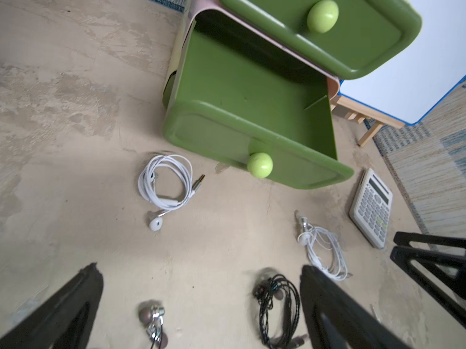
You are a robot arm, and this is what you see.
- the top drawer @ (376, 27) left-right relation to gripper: right
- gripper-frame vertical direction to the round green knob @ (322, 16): up
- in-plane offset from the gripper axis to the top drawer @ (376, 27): right 15.0cm, then up 10.2cm
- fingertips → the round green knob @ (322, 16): 20.1cm
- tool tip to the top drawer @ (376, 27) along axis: 14.4cm
